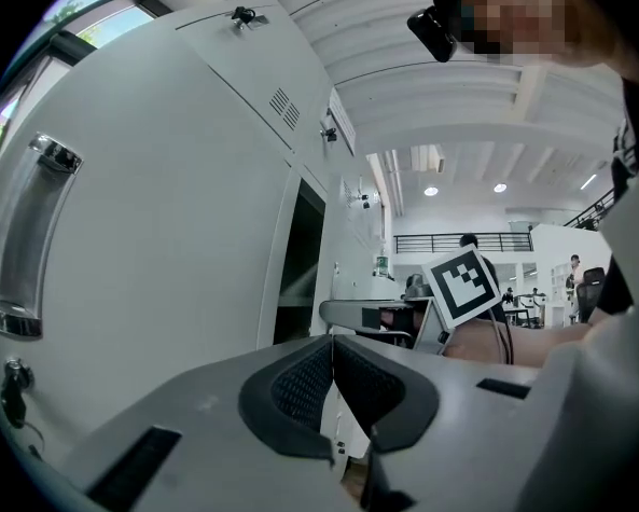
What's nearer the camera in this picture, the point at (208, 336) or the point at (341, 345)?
point at (341, 345)
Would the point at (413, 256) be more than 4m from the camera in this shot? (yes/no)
Yes
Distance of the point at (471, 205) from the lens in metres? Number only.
4.66
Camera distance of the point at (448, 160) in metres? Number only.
3.62
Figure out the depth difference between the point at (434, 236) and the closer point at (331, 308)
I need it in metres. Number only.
5.23
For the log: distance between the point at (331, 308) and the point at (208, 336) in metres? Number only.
0.13
